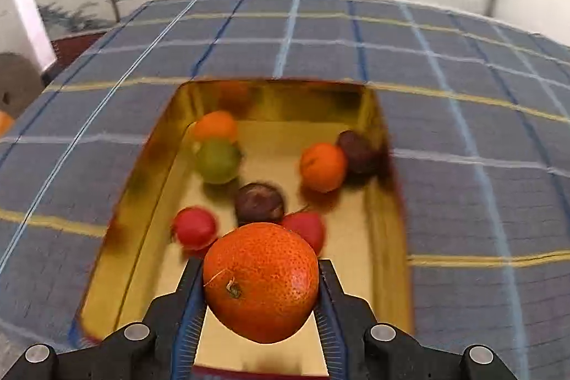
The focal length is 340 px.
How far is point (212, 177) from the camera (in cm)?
25.7
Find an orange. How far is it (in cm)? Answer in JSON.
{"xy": [261, 270], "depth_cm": 9.4}
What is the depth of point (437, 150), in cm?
28.5
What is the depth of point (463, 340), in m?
0.171
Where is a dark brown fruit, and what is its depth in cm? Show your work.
Location: (257, 200)
Opposite edges: (234, 204), (284, 201)
Size in the image = sqrt((284 - 234)^2 + (204 - 201)^2) = 50 px
True size ≈ 3.5 cm
Depth = focal length * true size / size in the image = 340 * 3.5 / 50 = 23.8 cm
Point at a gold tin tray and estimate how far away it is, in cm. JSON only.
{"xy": [282, 116], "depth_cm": 31.6}
